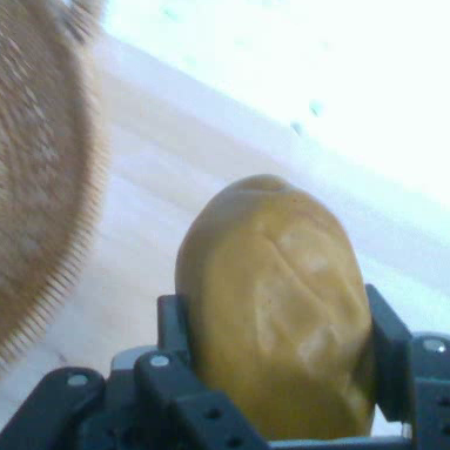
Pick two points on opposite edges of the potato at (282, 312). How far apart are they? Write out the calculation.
Real size ≈ 3.9 cm
Opposite edges: (190, 336), (364, 291)
Size in the image = √((364 - 190)² + (336 - 291)²) = 180 px
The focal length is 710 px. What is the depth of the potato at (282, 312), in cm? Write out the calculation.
Distance from the camera = focal length × real size / size in the image = 710 × 3.9 / 180 = 15.4 cm
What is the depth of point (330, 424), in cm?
14.4
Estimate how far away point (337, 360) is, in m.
0.146
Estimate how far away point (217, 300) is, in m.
0.152
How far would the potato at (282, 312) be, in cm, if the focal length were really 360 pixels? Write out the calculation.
Distance from the camera = focal length × real size / size in the image = 360 × 3.9 / 180 = 7.8 cm
